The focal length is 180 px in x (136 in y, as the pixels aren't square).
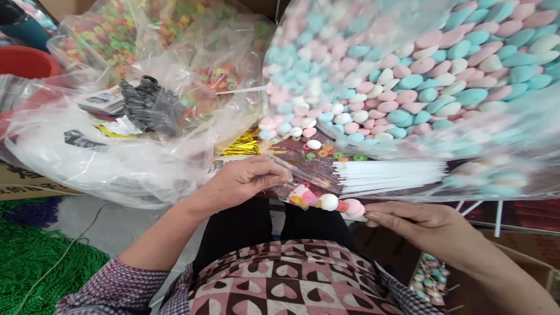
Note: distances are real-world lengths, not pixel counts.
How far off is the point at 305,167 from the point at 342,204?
0.12 metres

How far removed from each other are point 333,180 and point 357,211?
9.8 centimetres

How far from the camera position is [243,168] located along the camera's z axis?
207mm

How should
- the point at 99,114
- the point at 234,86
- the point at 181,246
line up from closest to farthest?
the point at 181,246, the point at 99,114, the point at 234,86

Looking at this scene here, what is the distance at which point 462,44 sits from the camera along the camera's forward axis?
31.6 centimetres

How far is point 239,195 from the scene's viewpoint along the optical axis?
20.3cm

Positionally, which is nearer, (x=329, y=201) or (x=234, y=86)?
(x=329, y=201)

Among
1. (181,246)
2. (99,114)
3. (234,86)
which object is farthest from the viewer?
(234,86)

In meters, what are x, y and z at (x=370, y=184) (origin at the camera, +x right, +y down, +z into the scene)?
(0.151, 0.065, 0.339)

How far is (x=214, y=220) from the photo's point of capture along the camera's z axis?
0.38 m

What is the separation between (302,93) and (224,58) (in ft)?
0.49

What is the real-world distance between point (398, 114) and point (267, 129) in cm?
20.5

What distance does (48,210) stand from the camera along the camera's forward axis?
0.71 metres

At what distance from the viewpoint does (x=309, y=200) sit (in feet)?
0.76

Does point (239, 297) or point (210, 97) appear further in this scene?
point (210, 97)

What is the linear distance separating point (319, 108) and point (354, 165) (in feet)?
0.48

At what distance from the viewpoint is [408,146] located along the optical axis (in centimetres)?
31.3

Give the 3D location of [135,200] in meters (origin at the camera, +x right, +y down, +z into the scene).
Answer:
(-0.251, 0.099, 0.266)

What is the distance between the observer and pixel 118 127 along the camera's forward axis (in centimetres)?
26.1

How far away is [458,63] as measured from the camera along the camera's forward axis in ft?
1.06

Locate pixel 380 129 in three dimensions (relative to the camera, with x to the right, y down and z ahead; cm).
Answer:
(16.3, -5.7, 35.4)

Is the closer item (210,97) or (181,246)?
(181,246)

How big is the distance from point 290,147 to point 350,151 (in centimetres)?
10.6
